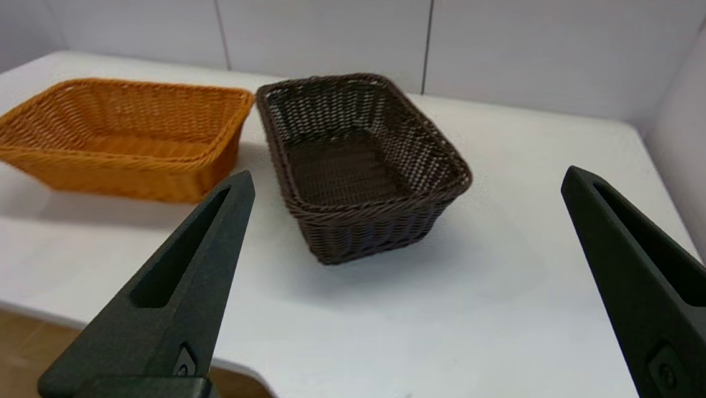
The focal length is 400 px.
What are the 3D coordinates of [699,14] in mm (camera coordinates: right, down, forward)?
(506, -270, 561)

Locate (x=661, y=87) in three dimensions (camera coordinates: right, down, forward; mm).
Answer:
(514, -186, 643)

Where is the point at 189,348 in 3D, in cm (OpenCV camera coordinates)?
(-3.3, 3.0, 8.1)

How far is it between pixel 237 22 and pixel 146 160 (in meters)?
0.429

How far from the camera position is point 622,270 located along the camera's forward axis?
9.1 centimetres

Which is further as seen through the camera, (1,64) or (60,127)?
(1,64)

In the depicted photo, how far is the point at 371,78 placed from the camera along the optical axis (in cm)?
57.5

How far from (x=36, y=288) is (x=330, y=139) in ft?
1.265

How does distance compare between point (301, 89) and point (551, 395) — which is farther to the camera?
point (301, 89)

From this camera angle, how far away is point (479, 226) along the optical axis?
1.619ft

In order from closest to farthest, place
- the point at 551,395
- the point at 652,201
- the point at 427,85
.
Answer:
the point at 551,395
the point at 652,201
the point at 427,85

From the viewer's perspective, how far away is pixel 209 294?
0.299 ft

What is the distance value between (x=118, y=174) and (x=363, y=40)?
0.464 m

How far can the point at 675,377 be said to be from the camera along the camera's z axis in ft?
0.242

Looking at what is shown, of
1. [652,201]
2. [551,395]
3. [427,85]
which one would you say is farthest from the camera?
[427,85]

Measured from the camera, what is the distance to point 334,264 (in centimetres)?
44.4

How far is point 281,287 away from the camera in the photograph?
16.84 inches

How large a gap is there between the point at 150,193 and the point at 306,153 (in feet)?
0.681

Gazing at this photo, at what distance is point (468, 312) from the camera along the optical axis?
0.406 m

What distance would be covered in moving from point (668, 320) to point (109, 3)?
99.2 cm

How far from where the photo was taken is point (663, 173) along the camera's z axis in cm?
62.1

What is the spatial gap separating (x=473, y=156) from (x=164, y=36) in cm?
66.2

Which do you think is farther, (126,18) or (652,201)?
(126,18)
